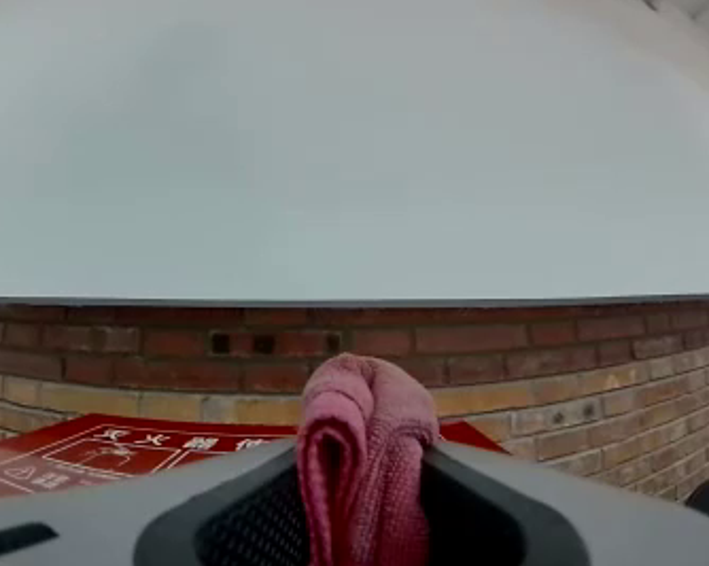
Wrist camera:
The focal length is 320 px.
1. How far is the folded pink cloth @ x=366, y=465 from me, looking through this camera in cm? Digits only.
8.2
2. How far is the spot at x=559, y=98 from me, looking through this camera in cm? Digits only.
59.0
3. How far is the spot at x=529, y=60 from me, looking through this camera in cm? Digits only.
60.8
4. How far is the spot at x=576, y=9 from me, looking through this camera in cm? Digits only.
72.4
5. How far is the spot at x=665, y=346 from me, looking through this camera in cm? Digits only.
63.2
6. How far is the spot at x=400, y=140 from me, looking through this camera in cm? Digits only.
50.7
